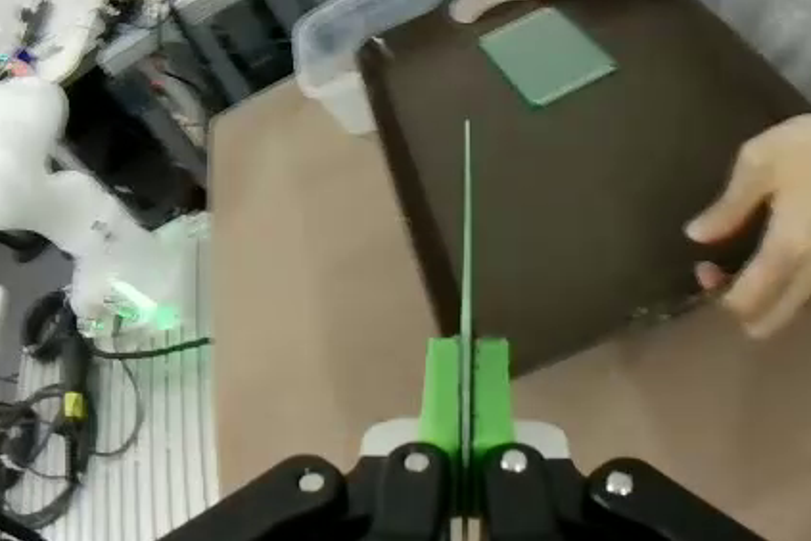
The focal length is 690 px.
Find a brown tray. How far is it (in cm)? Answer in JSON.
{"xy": [591, 181], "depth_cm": 48.2}
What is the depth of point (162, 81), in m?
2.046
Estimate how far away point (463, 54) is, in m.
0.623
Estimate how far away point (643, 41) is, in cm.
55.6
